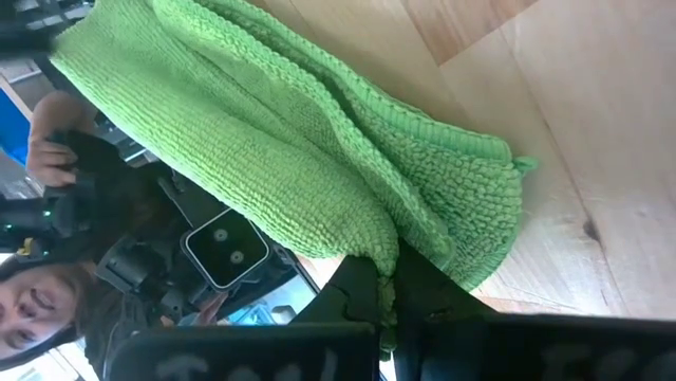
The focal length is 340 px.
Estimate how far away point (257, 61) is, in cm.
11.0
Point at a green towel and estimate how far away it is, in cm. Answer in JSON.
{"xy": [349, 174], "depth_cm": 10.7}
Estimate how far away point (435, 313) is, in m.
0.061
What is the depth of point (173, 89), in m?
0.122
